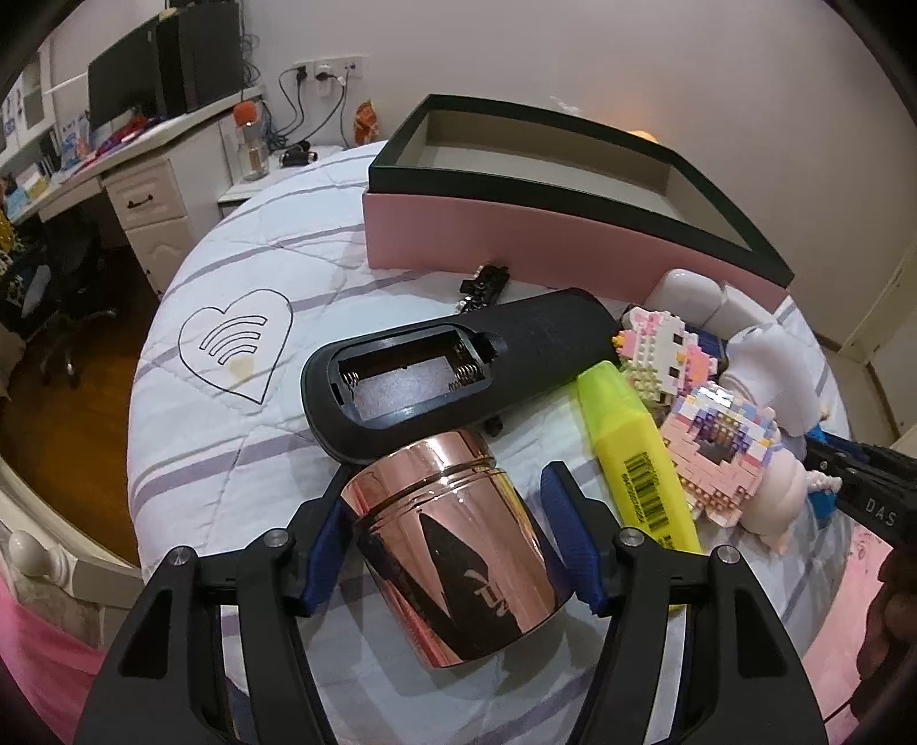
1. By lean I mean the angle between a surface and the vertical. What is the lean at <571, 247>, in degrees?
Approximately 2°.
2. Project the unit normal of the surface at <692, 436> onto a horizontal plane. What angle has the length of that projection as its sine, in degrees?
Approximately 26°.
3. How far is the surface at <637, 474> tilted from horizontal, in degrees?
Approximately 40°.
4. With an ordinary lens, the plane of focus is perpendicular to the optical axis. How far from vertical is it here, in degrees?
Approximately 53°.
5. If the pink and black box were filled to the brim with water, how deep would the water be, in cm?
Approximately 5cm.
